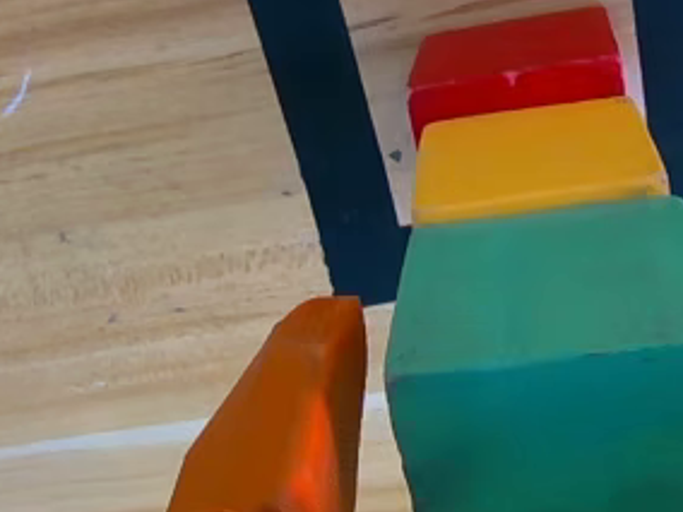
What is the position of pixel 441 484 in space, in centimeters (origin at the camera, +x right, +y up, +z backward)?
(1.3, -2.9, -11.8)

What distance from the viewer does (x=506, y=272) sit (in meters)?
0.125

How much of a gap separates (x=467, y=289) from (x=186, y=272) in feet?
0.445

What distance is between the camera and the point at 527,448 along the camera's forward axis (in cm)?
11.4

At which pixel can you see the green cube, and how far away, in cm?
(559, 388), 10.9 cm

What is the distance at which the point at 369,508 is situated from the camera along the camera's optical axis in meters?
0.275

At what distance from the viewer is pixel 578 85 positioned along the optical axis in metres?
0.167

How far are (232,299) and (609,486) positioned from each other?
5.85 inches

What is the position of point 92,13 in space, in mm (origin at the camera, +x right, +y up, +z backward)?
(-54, 54, -220)

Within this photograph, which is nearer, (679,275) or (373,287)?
(679,275)

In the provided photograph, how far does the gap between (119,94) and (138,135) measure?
0.010 m

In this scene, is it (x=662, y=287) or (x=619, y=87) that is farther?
(x=619, y=87)

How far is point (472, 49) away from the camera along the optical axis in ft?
0.617

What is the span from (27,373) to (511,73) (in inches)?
6.53

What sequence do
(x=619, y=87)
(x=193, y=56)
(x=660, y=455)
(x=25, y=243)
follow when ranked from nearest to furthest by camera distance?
1. (x=660, y=455)
2. (x=619, y=87)
3. (x=193, y=56)
4. (x=25, y=243)

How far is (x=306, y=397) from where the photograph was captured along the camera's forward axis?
0.385 ft

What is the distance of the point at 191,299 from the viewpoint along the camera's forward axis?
9.88 inches

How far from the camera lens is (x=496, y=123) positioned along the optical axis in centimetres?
16.2
